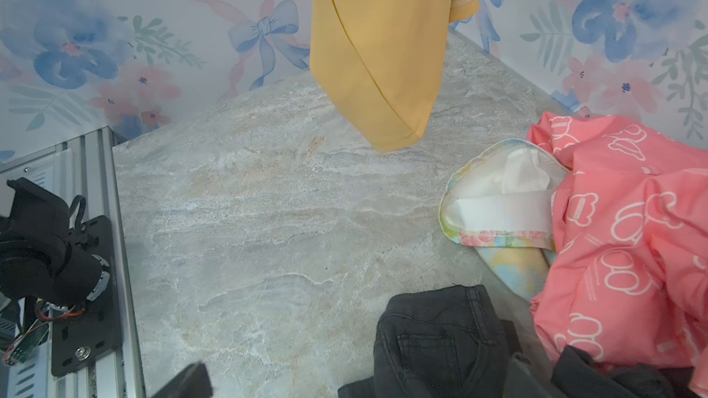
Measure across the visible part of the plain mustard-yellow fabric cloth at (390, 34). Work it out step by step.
Actual size ≈ 13.3 cm
Edges: (311, 33), (446, 36)
Size in pixels = √((446 − 311)² + (36 − 33)²) = 135 px
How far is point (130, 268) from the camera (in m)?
0.421
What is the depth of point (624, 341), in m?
0.254
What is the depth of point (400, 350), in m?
0.273
